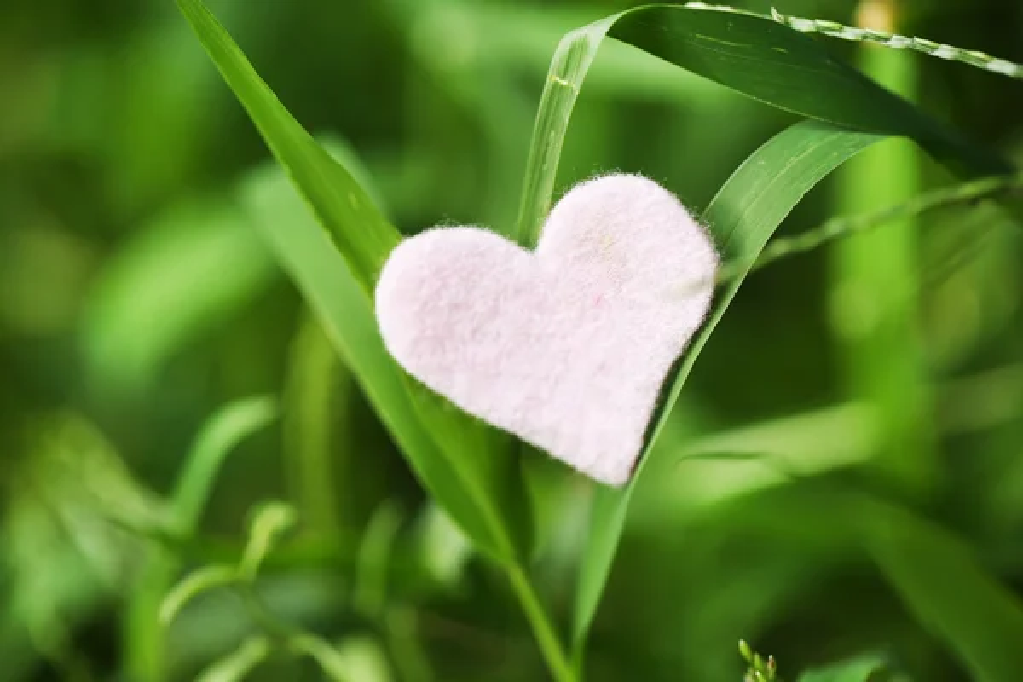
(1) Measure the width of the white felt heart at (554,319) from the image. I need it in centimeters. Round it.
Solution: Approx. 4 centimeters
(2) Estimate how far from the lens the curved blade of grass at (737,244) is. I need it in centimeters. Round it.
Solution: Approx. 19 centimeters
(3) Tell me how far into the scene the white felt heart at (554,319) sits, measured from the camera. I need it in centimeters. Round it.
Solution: Approx. 19 centimeters
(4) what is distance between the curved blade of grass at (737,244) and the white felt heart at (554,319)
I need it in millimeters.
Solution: Approx. 23 millimeters
